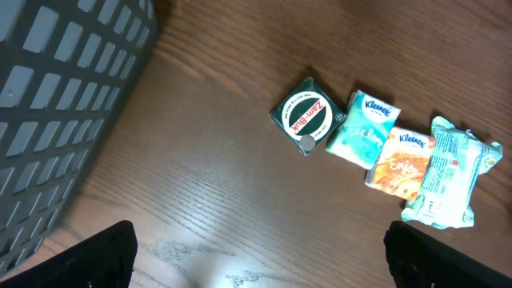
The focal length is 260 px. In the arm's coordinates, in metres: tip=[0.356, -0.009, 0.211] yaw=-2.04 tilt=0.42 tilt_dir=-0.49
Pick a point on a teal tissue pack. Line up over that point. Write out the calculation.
Teal tissue pack: pixel (358, 141)
Spot straight below the gripper: (255, 166)
Error right in the image ≈ 0.111 m
Error up in the image ≈ 0.031 m
Image right, in the arm's axes = (cos(yaw), sin(yaw)) = (cos(-2.04), sin(-2.04)) = (-0.452, -0.892)
Image up, in the arm's axes = (-sin(yaw), cos(yaw)) = (0.892, -0.452)
Move = error right * image right + error up * image up = 0.111 * (-0.452, -0.892) + 0.031 * (0.892, -0.452) = (-0.023, -0.113) m
New position = tip + move = (0.356, -0.009) + (-0.023, -0.113) = (0.333, -0.122) m
Length of the move = sqrt((-0.023)^2 + (-0.113)^2) = 0.115 m
Lined up before moving (within 0.02 m)? 0.115 >= 0.02, so no
